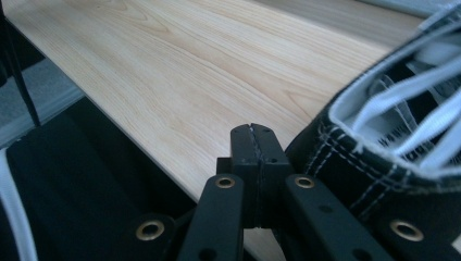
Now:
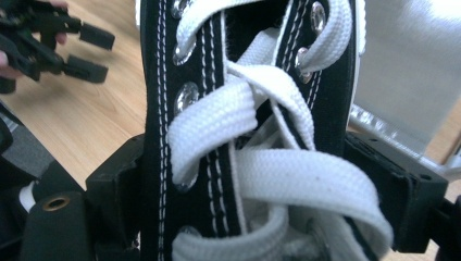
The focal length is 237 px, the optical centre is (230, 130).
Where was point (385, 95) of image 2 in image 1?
out of view
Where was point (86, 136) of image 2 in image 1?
[121, 54]
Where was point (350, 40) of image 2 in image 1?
out of view
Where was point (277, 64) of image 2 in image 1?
out of view
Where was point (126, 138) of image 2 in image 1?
[182, 55]
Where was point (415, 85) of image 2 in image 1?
out of view
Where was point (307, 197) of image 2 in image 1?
out of view
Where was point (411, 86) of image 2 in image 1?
out of view
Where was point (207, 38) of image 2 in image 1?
out of view
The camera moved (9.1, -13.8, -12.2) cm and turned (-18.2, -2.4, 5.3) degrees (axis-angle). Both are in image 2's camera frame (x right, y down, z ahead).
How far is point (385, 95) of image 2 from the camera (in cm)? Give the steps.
In image 1: out of view, so can't triangulate
Depth by eye: about 27.1 cm
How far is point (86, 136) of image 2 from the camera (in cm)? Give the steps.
In image 1: (121, 54)
Lens distortion: small
Corrected for the turn = (121, 54) rotated by (18.2, 2.4, -5.3) degrees = (105, -27)
Shift in y = -27 - 136 = -163 px
Pixels from centre = -27 - 130 = -157 px
Depth = (focal length * move down - pixels from centre * move ahead) / shift = (237 * (-13.8) - (-157) * (-12.2)) / (-163) = (-3270.6 - 1915.4) / (-163) = -5186 / (-163) = 31.8 cm
